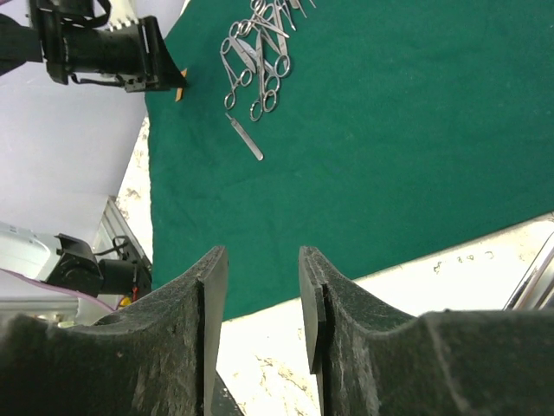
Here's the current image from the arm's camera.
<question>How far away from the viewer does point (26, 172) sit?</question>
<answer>Maybe 708 millimetres.</answer>
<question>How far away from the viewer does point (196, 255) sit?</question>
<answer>Maybe 486 millimetres.</answer>
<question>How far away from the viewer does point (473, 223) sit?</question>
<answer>Maybe 237 millimetres.</answer>
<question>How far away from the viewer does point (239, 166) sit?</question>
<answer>Maybe 452 millimetres.</answer>
